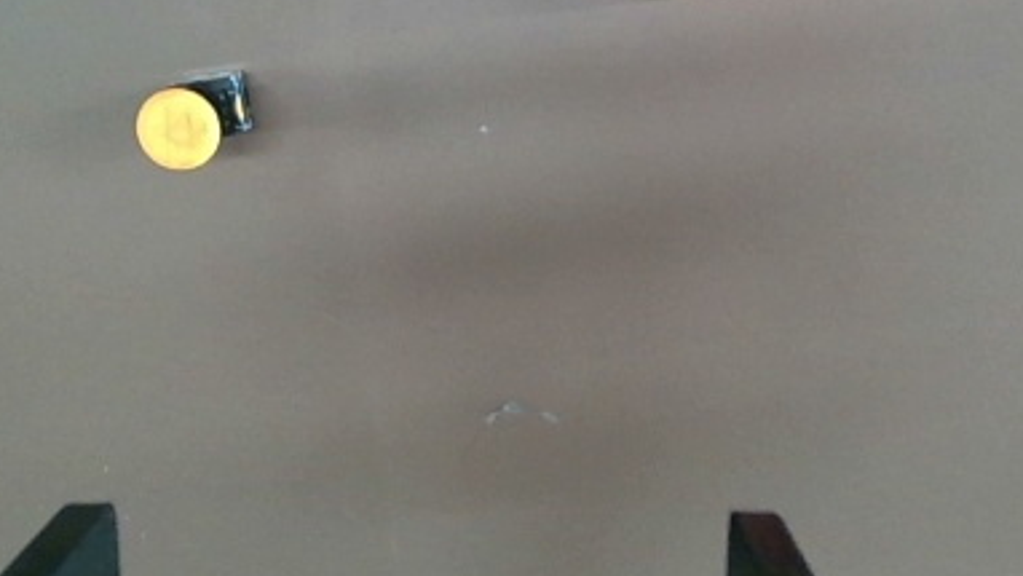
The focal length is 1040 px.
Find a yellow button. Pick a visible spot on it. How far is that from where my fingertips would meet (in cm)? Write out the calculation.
Where the fingertips would meet: at (434, 537), depth ≈ 16.4 cm
Yellow button: at (178, 121), depth ≈ 48.5 cm
Forward = object depth - fingertip depth = 48.5 - 16.4 = 32.1 cm
Right of the fingertips ≈ -14.1 cm
Down from the fingertips ≈ -7.7 cm
Total distance = √(forward² + right² + down²) = √(32.1² + (-14.1)² + (-7.7)²) = 35.9 cm
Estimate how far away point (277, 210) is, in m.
0.578
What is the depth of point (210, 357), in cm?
59.9
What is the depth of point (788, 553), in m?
0.134
